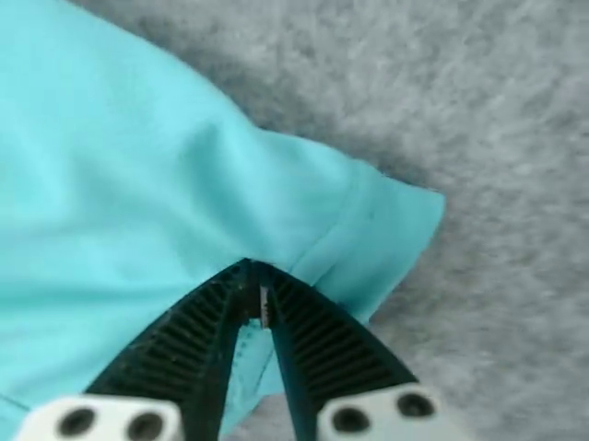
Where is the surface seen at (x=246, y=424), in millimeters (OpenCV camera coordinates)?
(-18, 75, 155)

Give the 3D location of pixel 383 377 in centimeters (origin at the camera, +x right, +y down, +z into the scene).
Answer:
(1.8, 3.2, 8.6)

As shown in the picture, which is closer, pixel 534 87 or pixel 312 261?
pixel 534 87

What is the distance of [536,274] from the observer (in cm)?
11.0

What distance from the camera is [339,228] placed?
0.360 ft

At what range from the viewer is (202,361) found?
3.50 inches

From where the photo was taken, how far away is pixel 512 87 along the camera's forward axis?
0.283ft

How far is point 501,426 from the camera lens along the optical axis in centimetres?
14.3

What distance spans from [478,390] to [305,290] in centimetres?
7.0

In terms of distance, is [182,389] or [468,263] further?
[468,263]

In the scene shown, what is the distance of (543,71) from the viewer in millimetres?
84

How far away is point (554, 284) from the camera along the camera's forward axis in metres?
0.11

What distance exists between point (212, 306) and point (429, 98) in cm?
7.0

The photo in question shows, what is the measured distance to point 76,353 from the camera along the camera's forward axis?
0.14 meters

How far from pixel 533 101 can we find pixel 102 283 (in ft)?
0.40

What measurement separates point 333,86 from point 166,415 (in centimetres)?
7.1

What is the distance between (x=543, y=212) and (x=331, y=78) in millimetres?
60

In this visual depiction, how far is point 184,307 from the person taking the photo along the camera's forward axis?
10.4 cm

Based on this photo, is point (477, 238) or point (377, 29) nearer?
point (377, 29)

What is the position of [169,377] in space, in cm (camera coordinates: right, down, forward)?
(-2.5, 3.2, 8.5)
